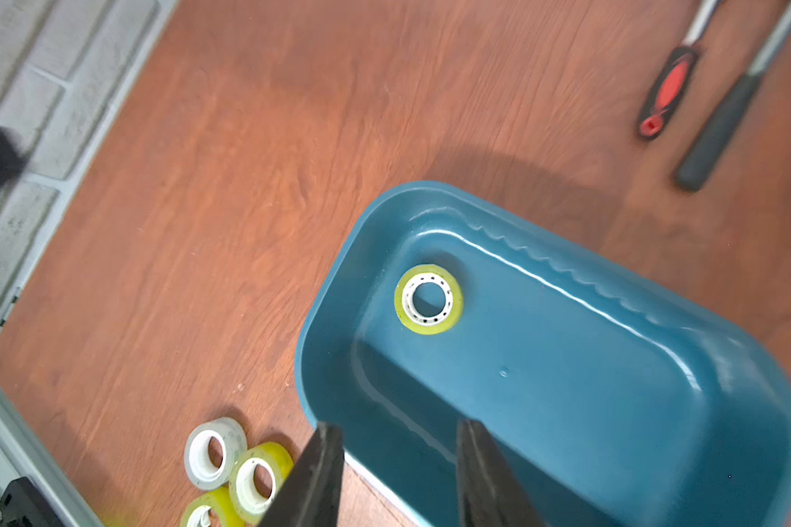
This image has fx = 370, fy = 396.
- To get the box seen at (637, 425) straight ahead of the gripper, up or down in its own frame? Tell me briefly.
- It's down in the gripper's frame.
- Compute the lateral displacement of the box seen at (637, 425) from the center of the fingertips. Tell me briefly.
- Something like 14.2 cm right.
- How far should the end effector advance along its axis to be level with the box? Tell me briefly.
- 9.7 cm more.
